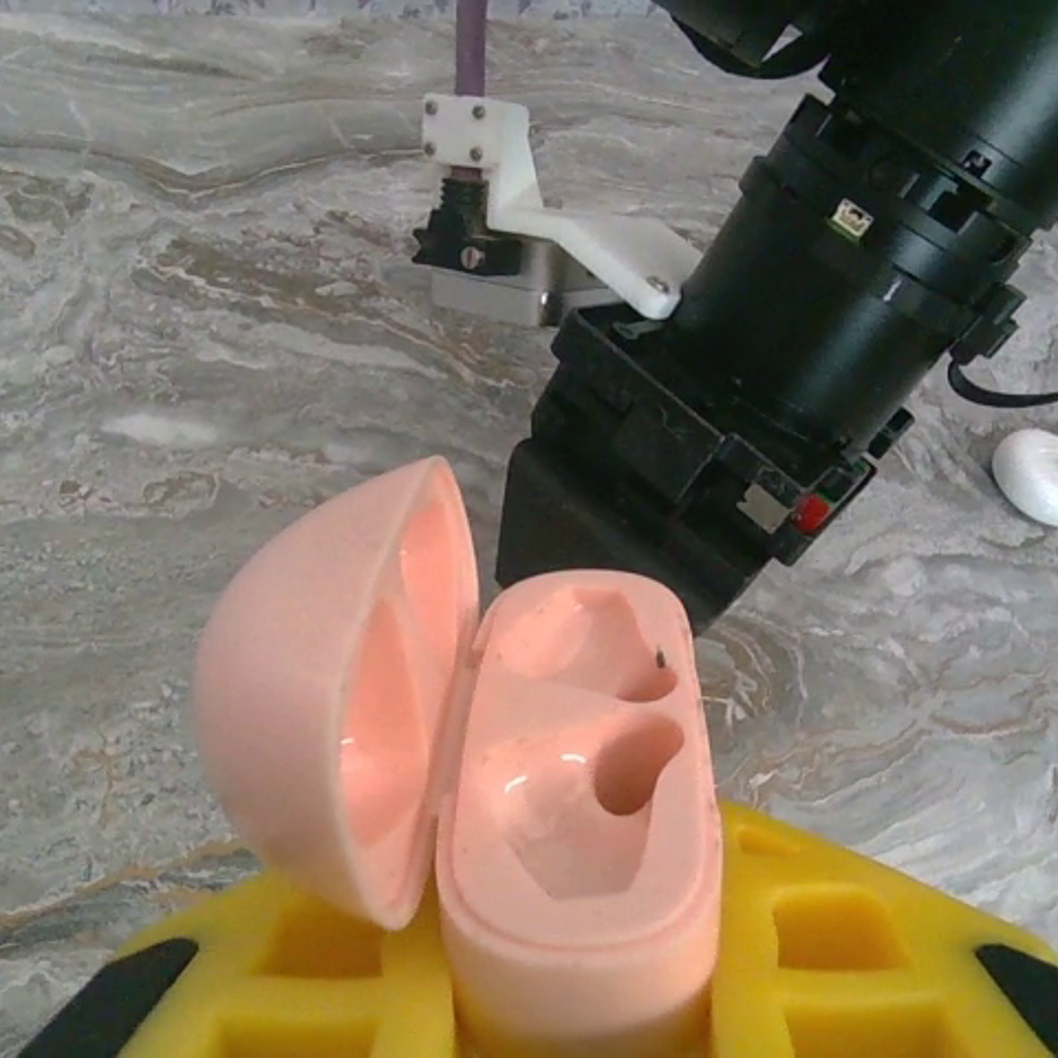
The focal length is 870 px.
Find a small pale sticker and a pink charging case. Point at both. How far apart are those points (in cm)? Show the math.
Small pale sticker: at (851, 217), depth ~ 16.5 cm
Pink charging case: at (571, 860), depth ~ 6.4 cm
Gap in the image plane ~ 10.0 cm
Depth gap = 16.5 - 6.4 = 10.1 cm
Straight-line distance = sqrt(gap in the image plane**2 + depth gap**2) = sqrt(10.0**2 + 10.1**2) = 14.2 cm
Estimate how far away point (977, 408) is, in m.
0.43
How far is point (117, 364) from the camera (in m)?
0.28
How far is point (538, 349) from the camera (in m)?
0.35
